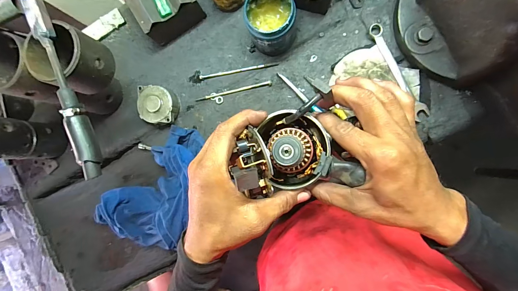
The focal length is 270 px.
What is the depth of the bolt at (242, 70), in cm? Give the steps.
Edge pixels: (197, 78), (278, 64)
Real span ≈ 17.3 cm
Span in the image = √((278 - 197)² + (78 - 64)²) = 82 px
Distance = focal length · real span / span in the image = 270 · 17.3 / 82 = 57.0 cm
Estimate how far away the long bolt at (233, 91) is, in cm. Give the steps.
Edge pixels: (196, 99), (272, 82)
Real span ≈ 16.4 cm
Span in the image = √((272 - 196)² + (99 - 82)²) = 78 px
Distance = focal length · real span / span in the image = 270 · 16.4 / 78 = 56.8 cm
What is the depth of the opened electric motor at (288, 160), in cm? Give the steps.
Edge pixels: (231, 178), (359, 162)
Real span ≈ 12.4 cm
Span in the image = √((359 - 231)² + (178 - 162)²) = 129 px
Distance = focal length · real span / span in the image = 270 · 12.4 / 129 = 26.0 cm
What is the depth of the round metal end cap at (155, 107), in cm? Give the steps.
Edge pixels: (136, 104), (180, 104)
Real span ≈ 9.3 cm
Span in the image = 180 - 136 = 44 px
Distance = focal length · real span / span in the image = 270 · 9.3 / 44 = 57.1 cm
